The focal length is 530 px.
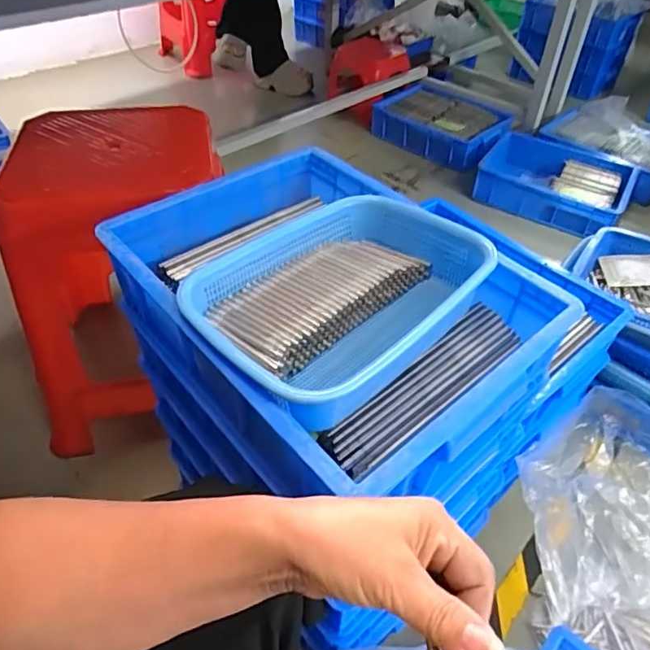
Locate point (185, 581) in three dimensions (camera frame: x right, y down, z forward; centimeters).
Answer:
(-7.5, 13.8, 29.8)

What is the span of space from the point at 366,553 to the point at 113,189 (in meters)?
0.579

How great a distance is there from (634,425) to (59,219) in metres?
0.968

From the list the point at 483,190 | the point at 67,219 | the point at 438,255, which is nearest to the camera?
the point at 438,255

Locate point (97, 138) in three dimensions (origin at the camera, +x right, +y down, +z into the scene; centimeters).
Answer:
(-33.6, -27.7, 78.0)

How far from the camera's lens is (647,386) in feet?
2.872

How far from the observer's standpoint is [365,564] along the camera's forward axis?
27.2cm

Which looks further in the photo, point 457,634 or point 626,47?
point 626,47

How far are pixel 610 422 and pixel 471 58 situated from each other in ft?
5.569

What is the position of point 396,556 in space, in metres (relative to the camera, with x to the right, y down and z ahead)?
(0.037, 0.116, 0.275)

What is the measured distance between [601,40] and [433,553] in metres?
2.298

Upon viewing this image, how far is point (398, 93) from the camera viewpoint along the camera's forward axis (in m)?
1.792

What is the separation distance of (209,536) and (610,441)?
860mm

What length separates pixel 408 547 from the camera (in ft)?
0.918

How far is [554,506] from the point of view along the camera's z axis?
0.783 metres

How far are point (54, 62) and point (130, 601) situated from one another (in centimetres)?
216.0

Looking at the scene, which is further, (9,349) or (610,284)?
(9,349)

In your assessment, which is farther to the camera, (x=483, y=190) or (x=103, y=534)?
(x=483, y=190)

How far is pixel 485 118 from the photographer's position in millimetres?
1752

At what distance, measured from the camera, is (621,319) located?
0.762m

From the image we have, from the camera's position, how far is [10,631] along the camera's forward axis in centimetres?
30.0

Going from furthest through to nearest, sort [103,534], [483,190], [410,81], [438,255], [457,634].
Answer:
[410,81] > [483,190] > [438,255] > [103,534] > [457,634]

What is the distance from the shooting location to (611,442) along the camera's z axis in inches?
36.84
